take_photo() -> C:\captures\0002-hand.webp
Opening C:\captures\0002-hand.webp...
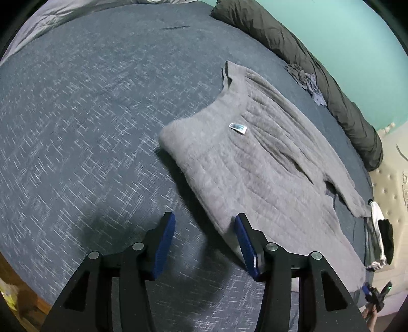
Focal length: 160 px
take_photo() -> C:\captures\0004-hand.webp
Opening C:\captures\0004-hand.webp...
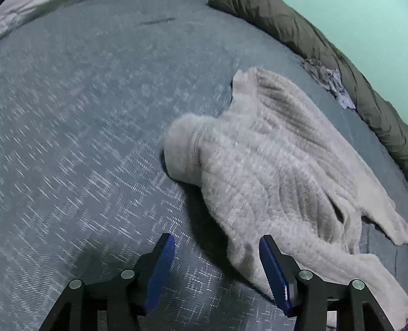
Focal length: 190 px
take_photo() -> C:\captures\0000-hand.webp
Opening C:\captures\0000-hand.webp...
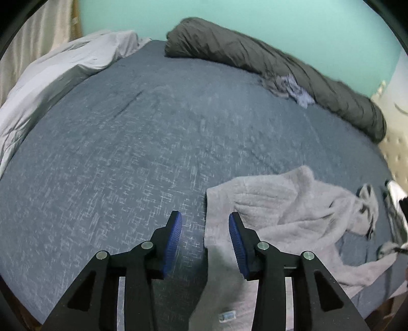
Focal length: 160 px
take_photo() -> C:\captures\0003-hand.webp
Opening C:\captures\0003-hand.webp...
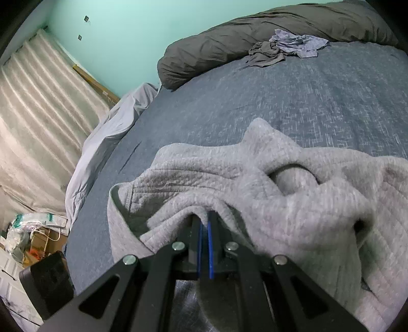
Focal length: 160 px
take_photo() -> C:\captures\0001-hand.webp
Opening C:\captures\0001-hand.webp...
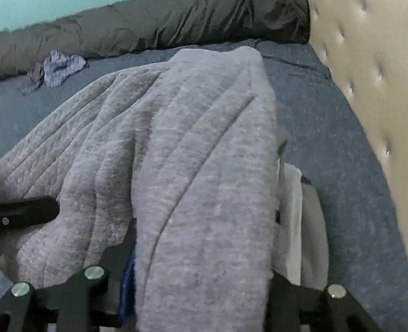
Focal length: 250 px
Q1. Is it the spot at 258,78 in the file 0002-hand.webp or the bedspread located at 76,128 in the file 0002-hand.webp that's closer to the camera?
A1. bedspread located at 76,128 in the file 0002-hand.webp

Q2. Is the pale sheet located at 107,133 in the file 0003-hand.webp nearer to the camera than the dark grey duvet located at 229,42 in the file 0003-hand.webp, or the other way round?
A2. dark grey duvet

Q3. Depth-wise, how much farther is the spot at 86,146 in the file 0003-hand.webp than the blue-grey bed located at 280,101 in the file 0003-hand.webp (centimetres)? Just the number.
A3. 71.3

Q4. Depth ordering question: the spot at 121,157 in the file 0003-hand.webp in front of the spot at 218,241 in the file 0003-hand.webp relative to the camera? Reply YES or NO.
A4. NO

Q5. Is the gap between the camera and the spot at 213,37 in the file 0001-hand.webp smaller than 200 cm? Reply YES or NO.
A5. YES

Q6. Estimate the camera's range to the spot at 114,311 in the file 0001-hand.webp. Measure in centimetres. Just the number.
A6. 5.8

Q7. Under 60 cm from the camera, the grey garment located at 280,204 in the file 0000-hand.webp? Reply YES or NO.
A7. YES

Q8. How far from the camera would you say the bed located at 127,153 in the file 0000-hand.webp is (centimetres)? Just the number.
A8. 28.4

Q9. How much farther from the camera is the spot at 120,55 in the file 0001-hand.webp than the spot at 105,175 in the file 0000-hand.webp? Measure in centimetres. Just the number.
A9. 62.9

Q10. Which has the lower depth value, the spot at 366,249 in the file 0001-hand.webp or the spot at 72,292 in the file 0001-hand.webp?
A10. spot at 72,292 in the file 0001-hand.webp

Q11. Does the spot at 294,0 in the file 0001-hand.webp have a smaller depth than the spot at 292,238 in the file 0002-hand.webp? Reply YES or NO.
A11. NO

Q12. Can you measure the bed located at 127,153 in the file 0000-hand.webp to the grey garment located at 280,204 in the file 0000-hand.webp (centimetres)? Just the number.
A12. 31.3

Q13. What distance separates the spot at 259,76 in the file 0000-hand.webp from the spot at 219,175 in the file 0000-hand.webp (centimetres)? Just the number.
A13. 66.4

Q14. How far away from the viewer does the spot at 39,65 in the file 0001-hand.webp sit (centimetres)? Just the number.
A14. 86.2

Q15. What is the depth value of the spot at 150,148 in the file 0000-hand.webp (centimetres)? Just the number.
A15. 30.3

